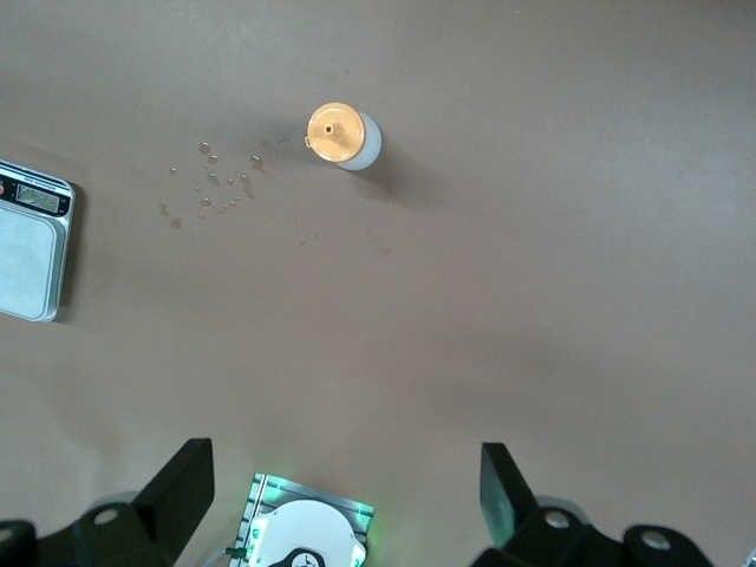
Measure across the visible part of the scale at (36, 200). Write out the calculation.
True span ≈ 19.9 cm
Edge pixels: (37, 171), (37, 320)
Span in pixels = 320 - 171 = 149 px
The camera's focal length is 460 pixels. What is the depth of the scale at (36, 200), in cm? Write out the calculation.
Distance from the camera = focal length · true span / span in pixels = 460 · 19.9 / 149 = 61.4 cm
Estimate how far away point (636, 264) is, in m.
0.604
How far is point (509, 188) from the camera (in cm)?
58.7
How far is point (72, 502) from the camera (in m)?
0.736
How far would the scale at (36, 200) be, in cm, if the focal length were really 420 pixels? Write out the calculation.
Distance from the camera = focal length · true span / span in pixels = 420 · 19.9 / 149 = 56.1 cm
